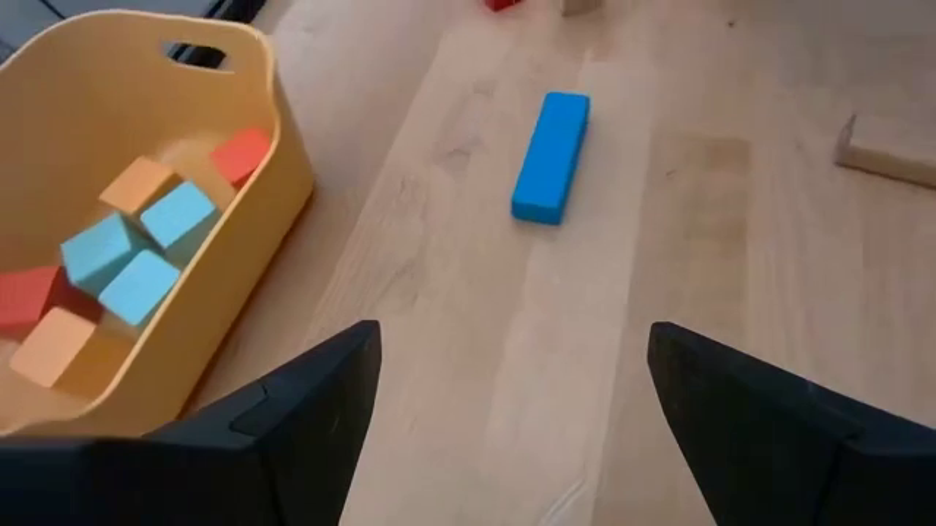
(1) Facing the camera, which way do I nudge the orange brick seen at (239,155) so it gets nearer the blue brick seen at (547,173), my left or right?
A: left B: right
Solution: A
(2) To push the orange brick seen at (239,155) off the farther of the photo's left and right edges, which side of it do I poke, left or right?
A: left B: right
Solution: A
